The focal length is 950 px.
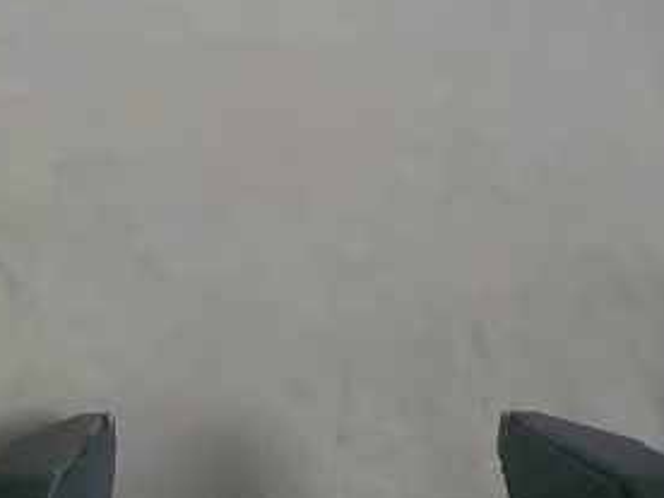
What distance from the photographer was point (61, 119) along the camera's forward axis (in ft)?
0.452

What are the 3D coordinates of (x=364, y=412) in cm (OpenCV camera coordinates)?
(0.5, 2.6, 14.7)

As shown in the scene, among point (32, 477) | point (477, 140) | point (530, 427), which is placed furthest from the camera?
point (477, 140)

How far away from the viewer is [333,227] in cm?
17.3

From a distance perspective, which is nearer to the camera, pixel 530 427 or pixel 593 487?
pixel 593 487

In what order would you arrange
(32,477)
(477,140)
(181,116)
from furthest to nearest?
(477,140)
(181,116)
(32,477)

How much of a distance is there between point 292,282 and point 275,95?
0.158 ft

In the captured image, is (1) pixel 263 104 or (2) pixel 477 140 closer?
(1) pixel 263 104

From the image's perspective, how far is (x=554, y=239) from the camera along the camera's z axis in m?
0.243

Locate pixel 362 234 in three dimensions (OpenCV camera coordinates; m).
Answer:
(0.005, -0.002, 0.179)

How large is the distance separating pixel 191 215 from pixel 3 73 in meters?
0.034

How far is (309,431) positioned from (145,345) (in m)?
0.028

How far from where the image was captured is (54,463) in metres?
0.085

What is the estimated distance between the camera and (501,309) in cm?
19.9

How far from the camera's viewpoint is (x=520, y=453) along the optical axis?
0.111 meters

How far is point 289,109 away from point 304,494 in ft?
0.281

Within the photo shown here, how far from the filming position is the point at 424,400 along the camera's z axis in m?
0.160

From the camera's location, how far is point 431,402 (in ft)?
0.530

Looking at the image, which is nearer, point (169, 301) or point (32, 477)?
point (32, 477)

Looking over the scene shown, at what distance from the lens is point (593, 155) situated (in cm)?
30.9

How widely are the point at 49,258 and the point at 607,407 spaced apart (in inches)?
5.17

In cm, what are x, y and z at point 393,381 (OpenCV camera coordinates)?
(1.0, 2.2, 15.8)

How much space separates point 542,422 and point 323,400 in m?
0.042
